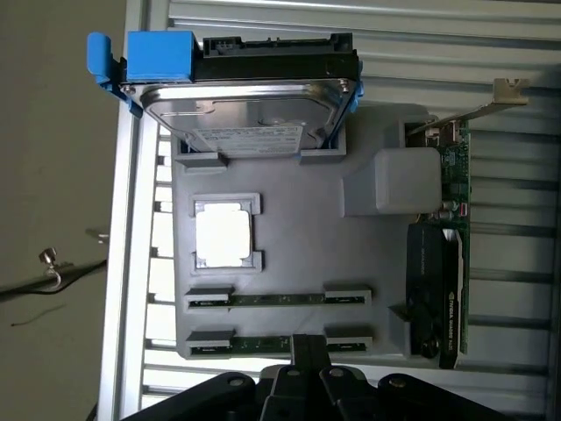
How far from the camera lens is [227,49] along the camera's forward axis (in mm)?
142

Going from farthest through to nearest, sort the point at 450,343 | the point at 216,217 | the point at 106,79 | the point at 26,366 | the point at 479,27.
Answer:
the point at 26,366
the point at 479,27
the point at 216,217
the point at 450,343
the point at 106,79

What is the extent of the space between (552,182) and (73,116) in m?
1.307

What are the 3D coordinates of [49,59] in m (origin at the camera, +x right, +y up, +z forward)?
(-0.787, 0.531, 1.165)

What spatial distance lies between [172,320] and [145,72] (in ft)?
0.720

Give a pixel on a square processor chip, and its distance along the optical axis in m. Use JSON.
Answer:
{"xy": [225, 239], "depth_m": 0.274}

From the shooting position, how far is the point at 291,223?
287 mm

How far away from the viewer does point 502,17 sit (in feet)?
0.966

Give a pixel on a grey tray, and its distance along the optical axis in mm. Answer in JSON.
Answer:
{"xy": [298, 218], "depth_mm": 287}

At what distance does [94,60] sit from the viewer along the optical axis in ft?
0.430

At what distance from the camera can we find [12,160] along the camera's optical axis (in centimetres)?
116.5

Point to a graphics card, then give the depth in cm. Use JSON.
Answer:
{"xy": [442, 263], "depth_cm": 21.4}

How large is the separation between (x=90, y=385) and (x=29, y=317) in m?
0.305

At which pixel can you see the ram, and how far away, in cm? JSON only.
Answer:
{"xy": [262, 344], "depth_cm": 27.6}

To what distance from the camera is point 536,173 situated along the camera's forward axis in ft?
0.961

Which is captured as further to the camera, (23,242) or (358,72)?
(23,242)

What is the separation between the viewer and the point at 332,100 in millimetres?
155

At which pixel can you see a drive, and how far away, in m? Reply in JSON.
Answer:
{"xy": [244, 115], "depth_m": 0.170}

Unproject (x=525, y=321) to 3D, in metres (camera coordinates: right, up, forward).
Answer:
(0.211, -0.092, 0.293)

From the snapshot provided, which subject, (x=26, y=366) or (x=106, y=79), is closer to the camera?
(x=106, y=79)

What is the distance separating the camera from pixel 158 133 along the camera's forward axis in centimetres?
29.8

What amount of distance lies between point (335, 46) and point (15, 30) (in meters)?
1.500
